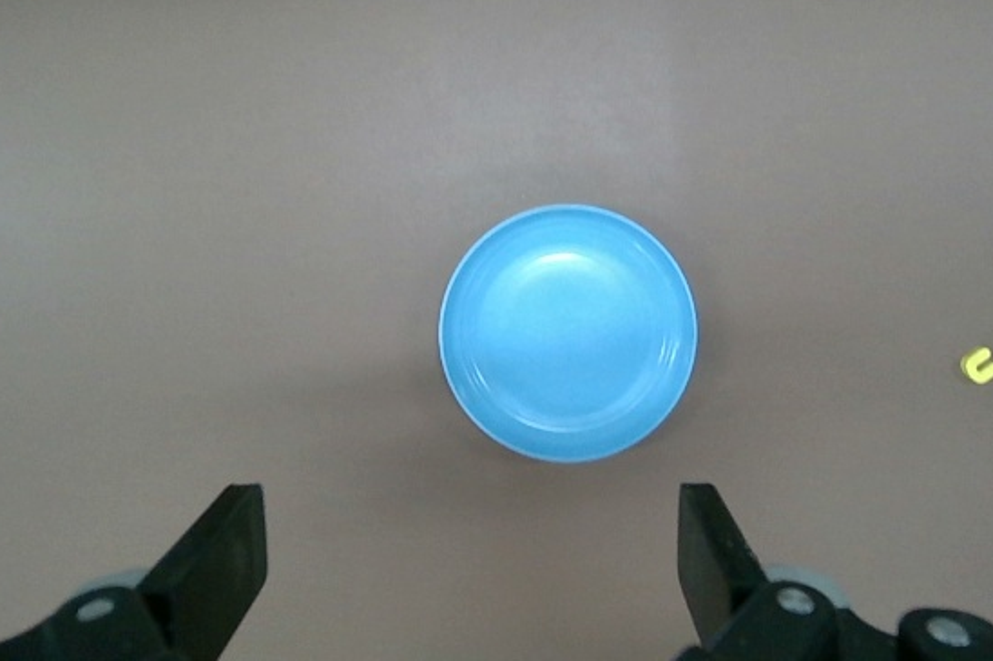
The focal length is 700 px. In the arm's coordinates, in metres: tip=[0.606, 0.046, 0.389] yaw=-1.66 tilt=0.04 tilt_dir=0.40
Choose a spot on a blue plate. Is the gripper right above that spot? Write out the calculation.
Blue plate: at (568, 312)
Going straight down, the gripper lands at: (515, 287)
Error right in the image ≈ 0.041 m
Error up in the image ≈ -0.020 m
Image right, in the arm's axes = (cos(yaw), sin(yaw)) = (cos(-1.66), sin(-1.66)) = (-0.089, -0.996)
Image up, in the arm's axes = (-sin(yaw), cos(yaw)) = (0.996, -0.089)
Move = error right × image right + error up × image up = 0.041 × (-0.089, -0.996) + (-0.020) × (0.996, -0.089) = (-0.024, -0.039) m
New position = tip + move = (0.606, 0.046) + (-0.024, -0.039) = (0.582, 0.007) m
Distance to move = √((-0.024)² + (-0.039)²) = 0.046 m
Lined up (within 0.02 m)? 0.046 ≥ 0.02, so no
